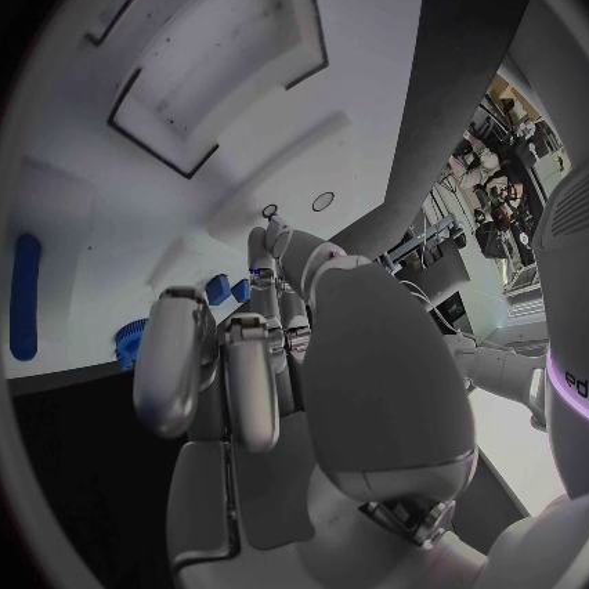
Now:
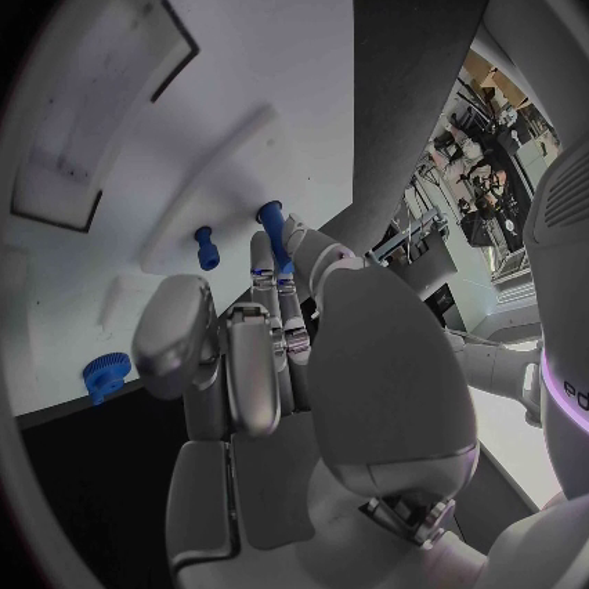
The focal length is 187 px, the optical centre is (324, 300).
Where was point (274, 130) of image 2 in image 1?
[343, 133]
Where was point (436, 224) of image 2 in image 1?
[451, 232]
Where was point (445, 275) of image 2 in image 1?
[458, 283]
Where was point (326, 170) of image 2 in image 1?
[371, 172]
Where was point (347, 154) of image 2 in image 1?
[388, 159]
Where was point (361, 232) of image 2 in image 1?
[384, 232]
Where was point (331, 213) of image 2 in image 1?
[365, 210]
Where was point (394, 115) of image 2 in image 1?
[428, 130]
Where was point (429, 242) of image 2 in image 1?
[443, 249]
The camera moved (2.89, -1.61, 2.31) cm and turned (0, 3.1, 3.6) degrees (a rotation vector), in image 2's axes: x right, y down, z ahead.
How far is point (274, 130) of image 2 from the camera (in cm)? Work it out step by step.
Same point in image 1: (343, 133)
Lens distortion: too large to triangulate
Estimated depth ~ 8.4 cm
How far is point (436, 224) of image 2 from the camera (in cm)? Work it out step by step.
Same point in image 1: (451, 232)
Lens distortion: too large to triangulate
Estimated depth ~ 137.8 cm
